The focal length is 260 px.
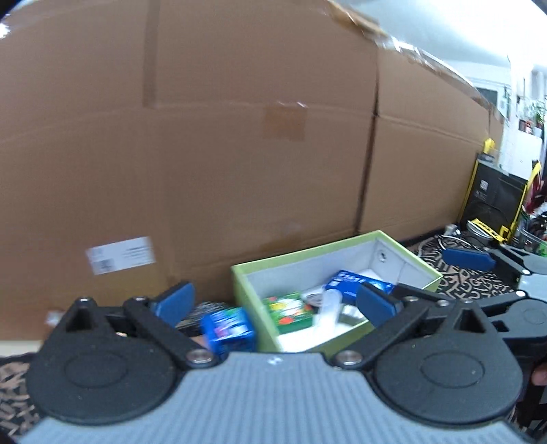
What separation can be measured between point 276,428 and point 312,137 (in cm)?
33.9

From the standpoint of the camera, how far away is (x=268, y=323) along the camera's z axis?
0.252m

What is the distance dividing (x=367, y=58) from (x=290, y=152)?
20.5 cm

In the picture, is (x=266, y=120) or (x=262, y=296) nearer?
(x=266, y=120)

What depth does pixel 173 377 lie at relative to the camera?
49mm

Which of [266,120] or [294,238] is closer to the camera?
[266,120]

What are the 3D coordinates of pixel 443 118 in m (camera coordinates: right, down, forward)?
(0.392, -0.240, 0.456)

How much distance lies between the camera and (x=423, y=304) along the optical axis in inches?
3.31

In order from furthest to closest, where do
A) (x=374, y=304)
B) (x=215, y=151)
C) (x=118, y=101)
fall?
1. (x=215, y=151)
2. (x=118, y=101)
3. (x=374, y=304)

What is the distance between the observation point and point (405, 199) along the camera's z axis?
49.4cm

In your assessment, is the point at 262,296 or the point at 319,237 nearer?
the point at 262,296

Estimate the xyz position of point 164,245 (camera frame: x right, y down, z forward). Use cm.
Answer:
(-13.7, 2.9, 29.7)

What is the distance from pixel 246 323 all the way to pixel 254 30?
0.353m

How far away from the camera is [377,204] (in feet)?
1.492

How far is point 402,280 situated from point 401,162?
0.225 metres

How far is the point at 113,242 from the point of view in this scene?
26.3 cm

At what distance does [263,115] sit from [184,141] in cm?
10.0

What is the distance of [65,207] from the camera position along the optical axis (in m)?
0.217

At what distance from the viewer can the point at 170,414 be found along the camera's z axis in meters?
0.038

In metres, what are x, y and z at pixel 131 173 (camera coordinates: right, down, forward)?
(-0.157, -0.053, 0.244)

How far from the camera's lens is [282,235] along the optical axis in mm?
380

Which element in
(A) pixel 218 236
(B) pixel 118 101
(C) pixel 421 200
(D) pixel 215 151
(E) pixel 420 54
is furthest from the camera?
(C) pixel 421 200

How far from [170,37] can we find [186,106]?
0.084 metres
